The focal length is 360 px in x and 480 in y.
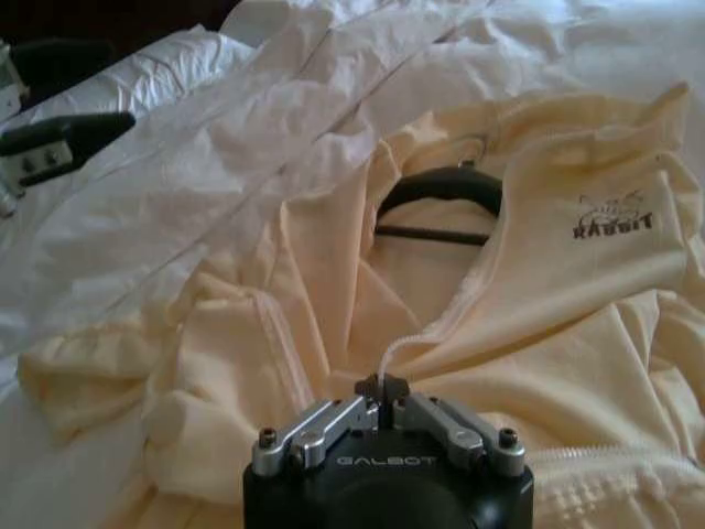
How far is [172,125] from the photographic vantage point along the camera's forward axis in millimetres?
766

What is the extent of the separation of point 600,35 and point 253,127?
606mm

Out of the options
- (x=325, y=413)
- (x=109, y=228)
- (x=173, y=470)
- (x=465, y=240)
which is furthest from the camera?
(x=109, y=228)

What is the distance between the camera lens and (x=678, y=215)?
1.048ft

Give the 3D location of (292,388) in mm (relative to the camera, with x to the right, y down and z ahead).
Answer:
(-54, 73, 300)

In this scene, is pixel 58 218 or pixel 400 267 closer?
pixel 400 267

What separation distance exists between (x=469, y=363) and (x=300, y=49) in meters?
0.759

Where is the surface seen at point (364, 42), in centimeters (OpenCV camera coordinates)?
(1.3, -35.5, 73.7)

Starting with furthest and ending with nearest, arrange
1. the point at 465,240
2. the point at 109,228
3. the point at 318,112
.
the point at 318,112 → the point at 109,228 → the point at 465,240

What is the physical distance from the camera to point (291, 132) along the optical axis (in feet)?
2.110

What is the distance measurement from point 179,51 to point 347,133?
77.2 centimetres

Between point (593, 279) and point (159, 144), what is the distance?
29.09 inches

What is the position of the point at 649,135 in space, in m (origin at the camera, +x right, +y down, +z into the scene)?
(0.300, -0.106, 0.367)

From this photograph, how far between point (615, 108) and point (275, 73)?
669mm

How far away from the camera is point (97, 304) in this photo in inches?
18.75

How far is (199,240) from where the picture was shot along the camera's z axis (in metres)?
0.542

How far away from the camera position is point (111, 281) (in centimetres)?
49.3

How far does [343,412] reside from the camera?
6.01 inches

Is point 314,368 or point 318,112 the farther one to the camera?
point 318,112

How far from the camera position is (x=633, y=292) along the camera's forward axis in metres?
0.287

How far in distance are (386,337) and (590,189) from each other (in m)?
0.238

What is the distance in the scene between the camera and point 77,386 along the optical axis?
15.69 inches
